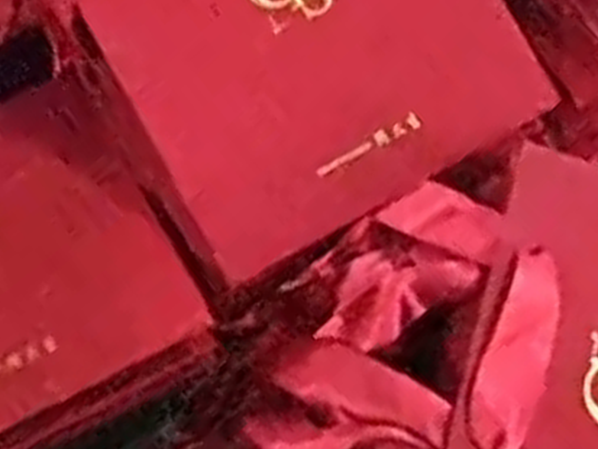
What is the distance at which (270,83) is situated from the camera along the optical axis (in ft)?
1.361

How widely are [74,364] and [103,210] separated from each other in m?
0.059

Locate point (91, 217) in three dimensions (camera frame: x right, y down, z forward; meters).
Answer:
(-0.077, -0.002, 0.421)

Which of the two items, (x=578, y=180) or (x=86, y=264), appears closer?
(x=578, y=180)

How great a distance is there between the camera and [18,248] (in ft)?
1.377

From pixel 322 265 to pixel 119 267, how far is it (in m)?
0.073

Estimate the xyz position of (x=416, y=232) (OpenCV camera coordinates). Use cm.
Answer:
(3.8, 0.2, 37.5)

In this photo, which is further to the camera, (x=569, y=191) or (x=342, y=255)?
(x=342, y=255)

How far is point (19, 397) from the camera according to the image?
1.292 feet

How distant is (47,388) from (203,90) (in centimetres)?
11.8

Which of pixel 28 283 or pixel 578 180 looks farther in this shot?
pixel 28 283

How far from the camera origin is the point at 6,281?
0.414 m

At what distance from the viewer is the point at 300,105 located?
41.5cm

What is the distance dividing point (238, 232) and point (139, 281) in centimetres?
3.9

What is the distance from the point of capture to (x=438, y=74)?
0.413 meters

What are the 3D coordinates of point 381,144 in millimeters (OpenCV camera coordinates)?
(30, -29, 414)

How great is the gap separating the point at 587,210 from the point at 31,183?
0.675 ft

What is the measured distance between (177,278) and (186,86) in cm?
7.0

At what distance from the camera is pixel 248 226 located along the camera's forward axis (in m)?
0.407

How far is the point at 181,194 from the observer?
40.7 cm

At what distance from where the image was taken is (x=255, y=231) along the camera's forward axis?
407 mm
